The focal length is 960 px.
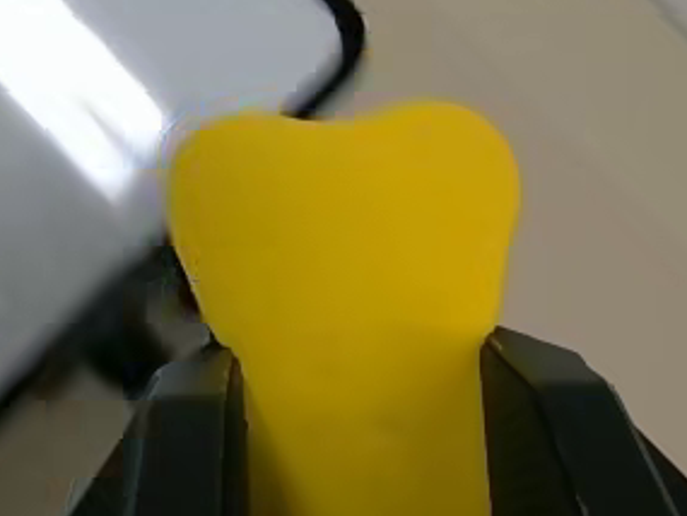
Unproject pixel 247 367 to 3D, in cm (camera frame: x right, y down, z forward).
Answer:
(-1.0, 1.1, 9.6)

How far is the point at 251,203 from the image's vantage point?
0.099 m

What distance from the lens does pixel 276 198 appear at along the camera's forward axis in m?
0.099

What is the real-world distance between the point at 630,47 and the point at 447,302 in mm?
217

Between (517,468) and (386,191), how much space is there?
32mm

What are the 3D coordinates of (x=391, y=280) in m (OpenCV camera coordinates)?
(0.005, 0.002, 0.098)

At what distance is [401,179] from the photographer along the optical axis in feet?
0.331

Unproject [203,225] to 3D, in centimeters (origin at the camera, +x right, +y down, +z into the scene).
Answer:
(-1.5, -0.3, 9.8)

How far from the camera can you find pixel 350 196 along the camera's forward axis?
0.100m

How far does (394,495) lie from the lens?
94mm

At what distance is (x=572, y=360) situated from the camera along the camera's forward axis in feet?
0.296

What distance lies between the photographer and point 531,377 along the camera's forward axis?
0.084 meters

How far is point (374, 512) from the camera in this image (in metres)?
0.094

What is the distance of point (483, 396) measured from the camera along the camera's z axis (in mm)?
96
